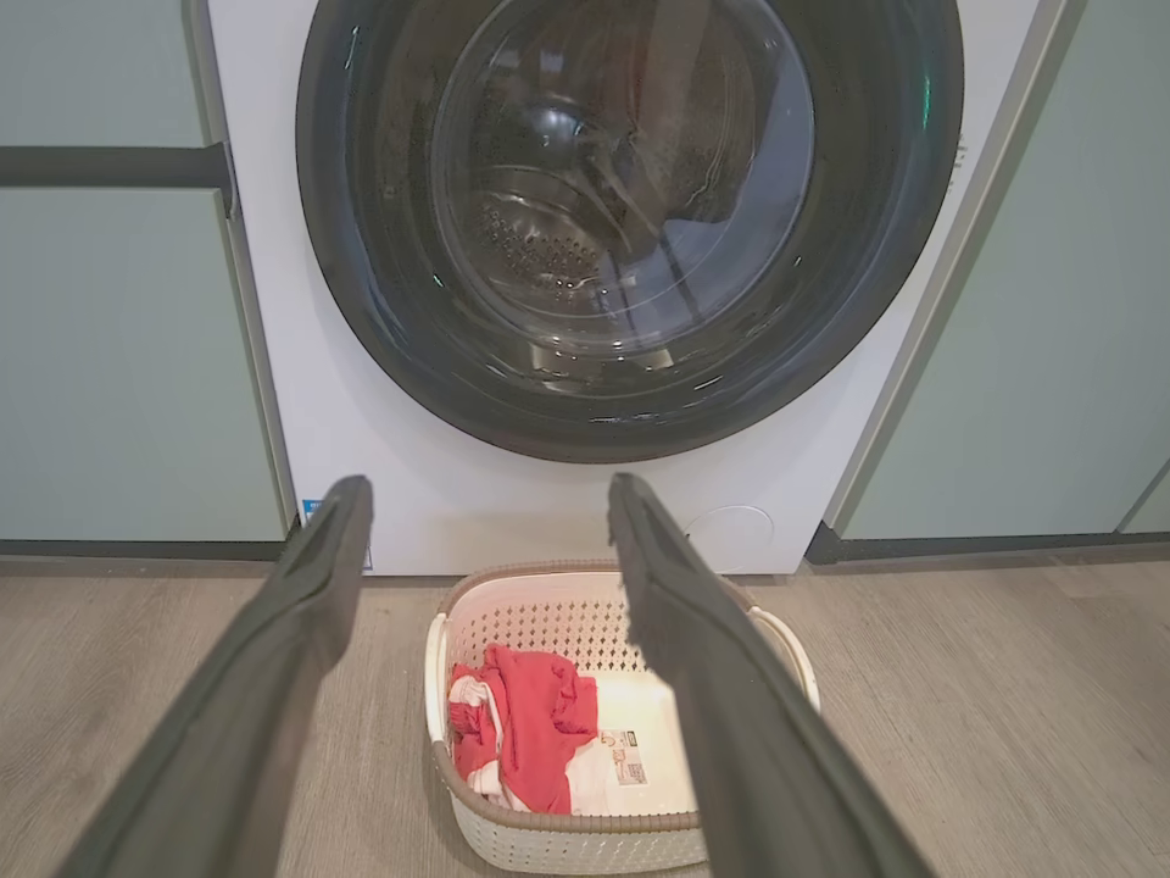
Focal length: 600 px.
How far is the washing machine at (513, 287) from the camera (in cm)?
53.0
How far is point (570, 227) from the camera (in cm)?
51.4
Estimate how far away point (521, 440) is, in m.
0.560
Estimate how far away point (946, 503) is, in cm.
70.3
